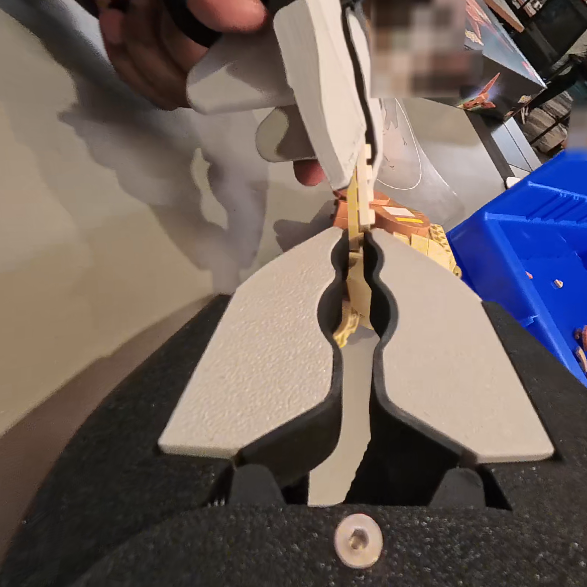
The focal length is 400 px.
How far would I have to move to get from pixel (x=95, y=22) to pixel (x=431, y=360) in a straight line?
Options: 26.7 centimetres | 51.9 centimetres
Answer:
26.7 centimetres
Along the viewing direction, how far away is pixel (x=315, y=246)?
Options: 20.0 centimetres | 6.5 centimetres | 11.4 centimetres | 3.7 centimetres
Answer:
11.4 centimetres
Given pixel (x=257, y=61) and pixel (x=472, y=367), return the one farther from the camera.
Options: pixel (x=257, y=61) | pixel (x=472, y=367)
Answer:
pixel (x=257, y=61)
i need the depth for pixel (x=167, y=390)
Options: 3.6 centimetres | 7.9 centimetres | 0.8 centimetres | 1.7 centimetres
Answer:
7.9 centimetres
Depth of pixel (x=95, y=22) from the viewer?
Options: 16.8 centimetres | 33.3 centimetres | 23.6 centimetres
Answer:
23.6 centimetres
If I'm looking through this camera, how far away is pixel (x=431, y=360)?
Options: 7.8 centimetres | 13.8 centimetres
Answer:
7.8 centimetres
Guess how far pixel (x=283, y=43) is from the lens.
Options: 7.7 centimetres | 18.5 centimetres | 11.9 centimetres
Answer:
11.9 centimetres
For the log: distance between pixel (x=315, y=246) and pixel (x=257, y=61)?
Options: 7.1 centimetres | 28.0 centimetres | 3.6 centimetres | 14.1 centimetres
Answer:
7.1 centimetres
